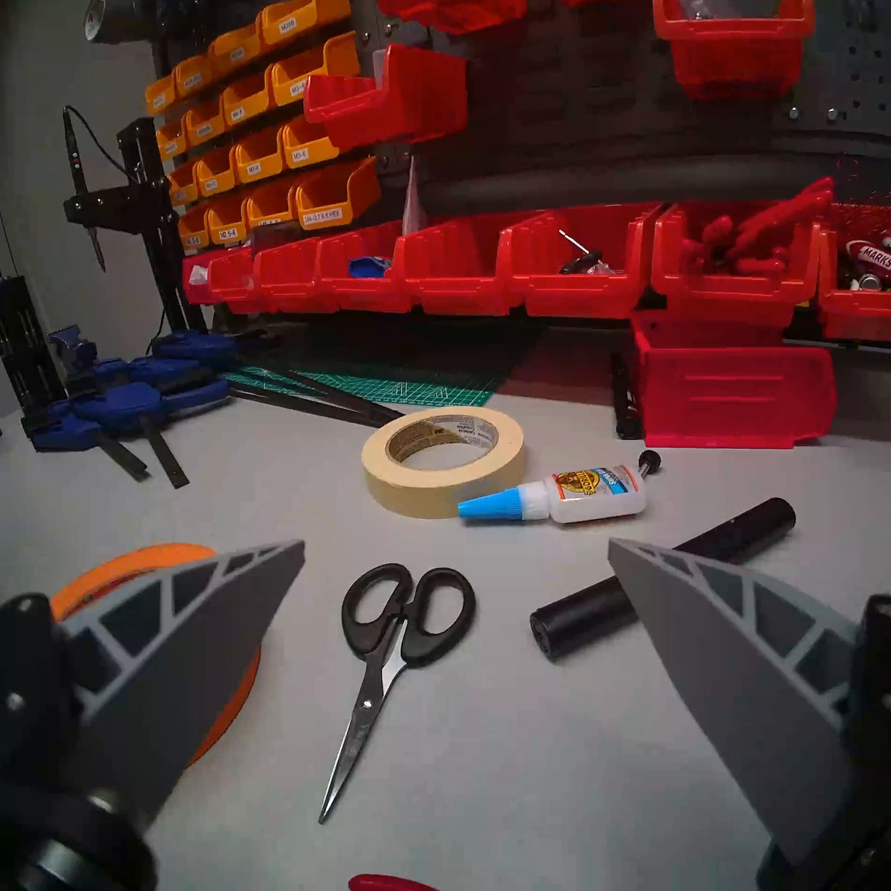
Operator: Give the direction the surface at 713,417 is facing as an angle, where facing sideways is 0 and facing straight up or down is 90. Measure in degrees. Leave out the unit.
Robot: 6
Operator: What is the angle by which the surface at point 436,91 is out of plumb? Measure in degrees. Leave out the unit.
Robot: 7
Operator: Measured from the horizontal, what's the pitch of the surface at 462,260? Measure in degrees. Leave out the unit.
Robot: 83
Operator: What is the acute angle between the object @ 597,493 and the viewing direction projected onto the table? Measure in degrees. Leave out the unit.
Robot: 86
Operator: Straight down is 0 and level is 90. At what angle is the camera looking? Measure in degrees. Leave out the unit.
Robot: 61
